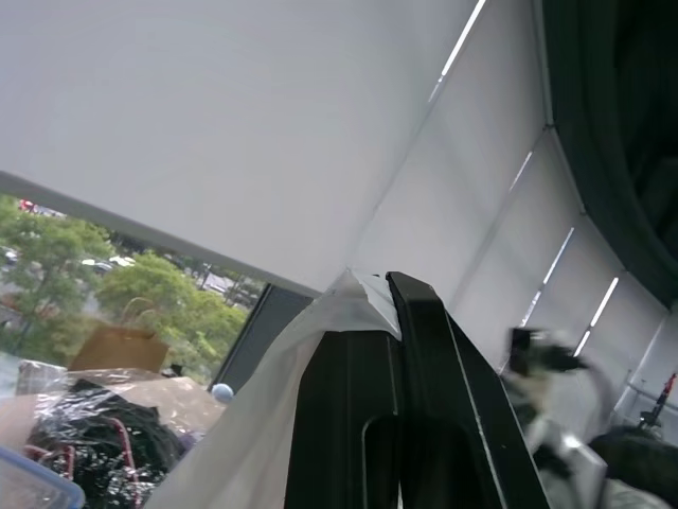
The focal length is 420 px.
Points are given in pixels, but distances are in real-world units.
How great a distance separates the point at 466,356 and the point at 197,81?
0.862 meters

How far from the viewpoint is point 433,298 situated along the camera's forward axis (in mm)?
80

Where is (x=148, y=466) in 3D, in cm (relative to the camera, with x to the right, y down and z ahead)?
(-23.3, 25.8, 50.5)

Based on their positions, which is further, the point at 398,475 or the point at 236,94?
the point at 236,94

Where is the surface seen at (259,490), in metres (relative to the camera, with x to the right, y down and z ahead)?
(-0.019, 0.055, 0.096)

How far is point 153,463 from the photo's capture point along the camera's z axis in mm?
512

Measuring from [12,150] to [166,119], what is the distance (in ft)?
0.824

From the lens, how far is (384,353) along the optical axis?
2.73 inches

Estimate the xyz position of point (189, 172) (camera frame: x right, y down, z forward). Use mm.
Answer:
(-305, -167, 845)

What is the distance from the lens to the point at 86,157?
70.0 cm

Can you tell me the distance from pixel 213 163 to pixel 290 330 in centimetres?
84.7

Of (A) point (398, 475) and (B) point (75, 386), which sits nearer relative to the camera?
(A) point (398, 475)

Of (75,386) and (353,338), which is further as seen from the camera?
(75,386)

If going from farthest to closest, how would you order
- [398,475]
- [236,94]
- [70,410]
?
[236,94] > [70,410] > [398,475]

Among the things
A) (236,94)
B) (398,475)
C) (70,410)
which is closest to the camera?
(398,475)

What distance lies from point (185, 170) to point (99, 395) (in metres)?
0.446

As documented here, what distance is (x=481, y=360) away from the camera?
6.8cm

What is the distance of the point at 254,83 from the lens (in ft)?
2.918

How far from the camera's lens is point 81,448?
1.595 feet

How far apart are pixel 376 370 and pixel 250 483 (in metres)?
0.054

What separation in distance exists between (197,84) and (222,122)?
89 mm

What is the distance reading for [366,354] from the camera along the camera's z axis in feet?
0.225

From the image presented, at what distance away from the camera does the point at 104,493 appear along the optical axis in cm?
43.8
